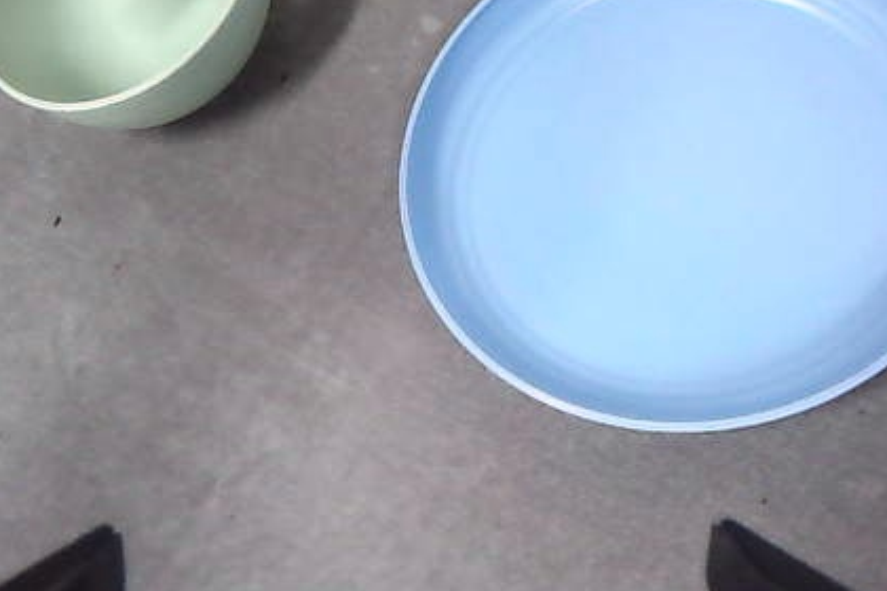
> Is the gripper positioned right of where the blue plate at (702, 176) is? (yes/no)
no
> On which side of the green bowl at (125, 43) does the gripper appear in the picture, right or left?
right
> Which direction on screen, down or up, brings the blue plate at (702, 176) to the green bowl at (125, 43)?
up
